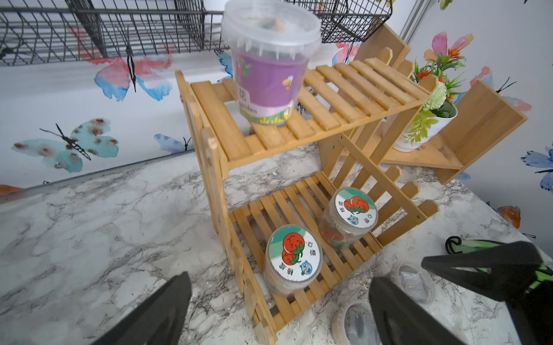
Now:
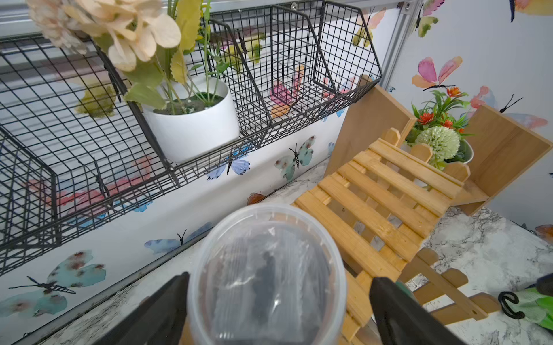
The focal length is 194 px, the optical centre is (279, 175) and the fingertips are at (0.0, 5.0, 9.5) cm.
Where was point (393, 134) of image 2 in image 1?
[386, 53]
